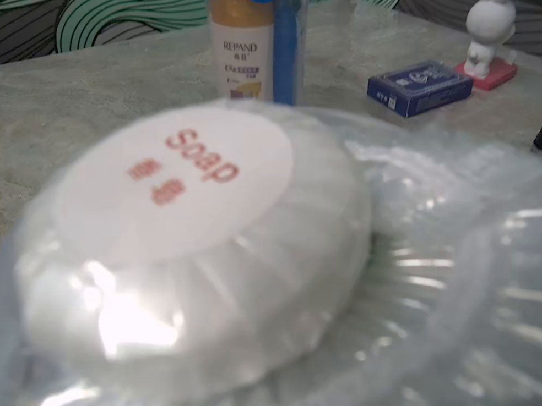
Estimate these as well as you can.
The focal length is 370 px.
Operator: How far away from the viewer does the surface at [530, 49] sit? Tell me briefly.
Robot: 49.1 cm or so.
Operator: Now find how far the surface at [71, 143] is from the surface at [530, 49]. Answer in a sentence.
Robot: They're about 56.1 cm apart.
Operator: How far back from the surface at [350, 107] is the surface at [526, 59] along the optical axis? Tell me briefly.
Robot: Just about 8.6 cm.
